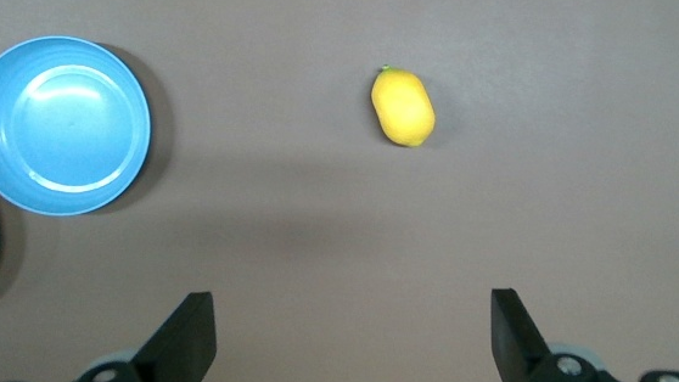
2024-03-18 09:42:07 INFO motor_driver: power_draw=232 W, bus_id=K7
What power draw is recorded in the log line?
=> 232 W
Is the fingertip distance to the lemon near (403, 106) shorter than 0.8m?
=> yes
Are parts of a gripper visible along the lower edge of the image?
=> Yes, they are.
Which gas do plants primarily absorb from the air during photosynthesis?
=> Plants primarily absorb carbon dioxide during photosynthesis.
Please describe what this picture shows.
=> The picture shows a plain grey surface with a shiny blue plate and a yellow fruit resembling a lemon, with the dark jaws of a gripper at the lower edge.
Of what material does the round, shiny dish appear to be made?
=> Apparently glossy plastic
